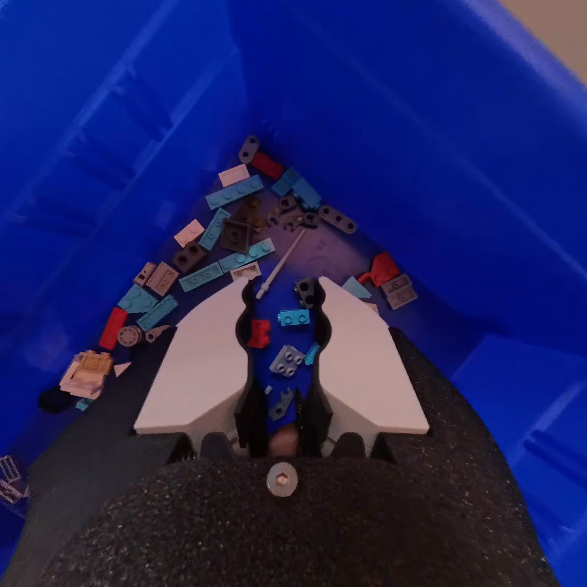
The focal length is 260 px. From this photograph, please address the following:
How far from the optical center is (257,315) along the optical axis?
15.3 centimetres

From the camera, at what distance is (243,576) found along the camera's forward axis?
0.126ft

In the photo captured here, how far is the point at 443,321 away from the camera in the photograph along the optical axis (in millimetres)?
161

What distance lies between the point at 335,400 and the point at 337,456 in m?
0.014

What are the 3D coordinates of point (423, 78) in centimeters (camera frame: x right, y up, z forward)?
(3.3, 5.4, 6.8)

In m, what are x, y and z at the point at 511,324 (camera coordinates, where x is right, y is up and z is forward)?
(0.108, -0.015, 0.133)

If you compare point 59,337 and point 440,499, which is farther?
point 59,337

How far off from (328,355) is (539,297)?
90 millimetres

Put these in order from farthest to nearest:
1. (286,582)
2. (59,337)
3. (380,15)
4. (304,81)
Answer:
(59,337) → (304,81) → (380,15) → (286,582)

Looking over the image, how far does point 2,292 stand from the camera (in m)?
0.085

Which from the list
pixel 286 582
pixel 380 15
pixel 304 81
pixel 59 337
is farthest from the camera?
pixel 59 337

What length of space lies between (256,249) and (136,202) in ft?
0.199

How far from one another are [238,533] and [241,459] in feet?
0.039

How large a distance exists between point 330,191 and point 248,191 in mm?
46

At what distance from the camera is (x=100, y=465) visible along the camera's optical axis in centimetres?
5.4

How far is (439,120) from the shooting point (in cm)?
7.4

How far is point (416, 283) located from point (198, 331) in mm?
127

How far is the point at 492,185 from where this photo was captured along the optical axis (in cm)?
8.0

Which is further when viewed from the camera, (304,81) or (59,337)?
(59,337)

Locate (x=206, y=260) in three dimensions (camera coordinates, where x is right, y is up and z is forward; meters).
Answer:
(-0.050, 0.019, 0.151)

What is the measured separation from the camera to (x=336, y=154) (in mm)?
114

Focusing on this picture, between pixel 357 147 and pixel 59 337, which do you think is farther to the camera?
pixel 59 337

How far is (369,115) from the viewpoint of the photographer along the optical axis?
0.087 m
